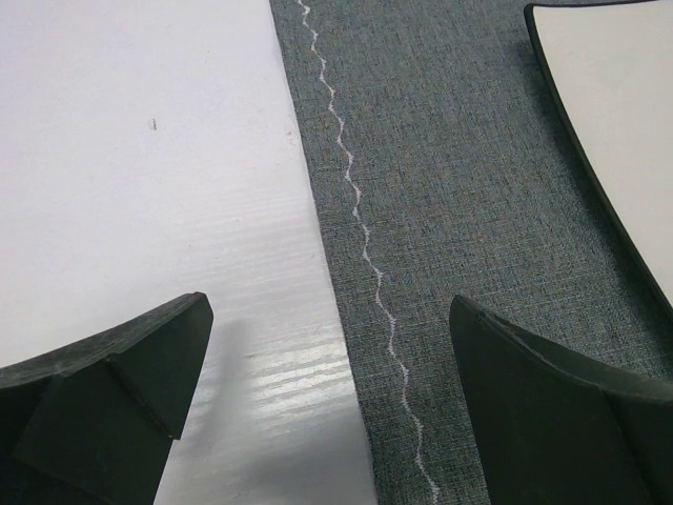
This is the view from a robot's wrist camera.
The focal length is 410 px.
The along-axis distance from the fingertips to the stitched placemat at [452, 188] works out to 7.5 cm.
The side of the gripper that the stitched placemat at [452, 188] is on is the right.
